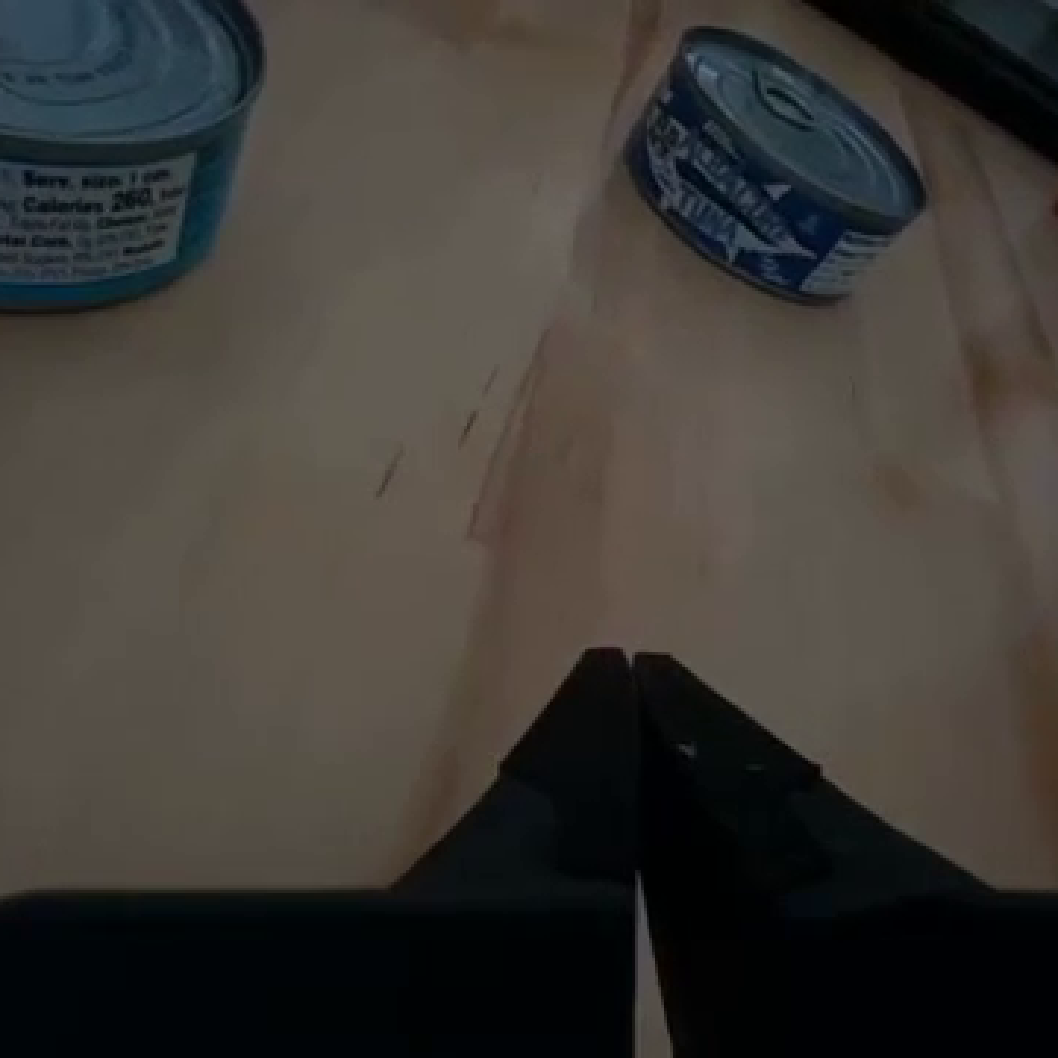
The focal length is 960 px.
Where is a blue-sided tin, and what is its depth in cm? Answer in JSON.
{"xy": [774, 177], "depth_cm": 24.6}
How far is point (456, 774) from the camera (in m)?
0.136
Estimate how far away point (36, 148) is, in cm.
13.0
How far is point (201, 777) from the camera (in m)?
0.120
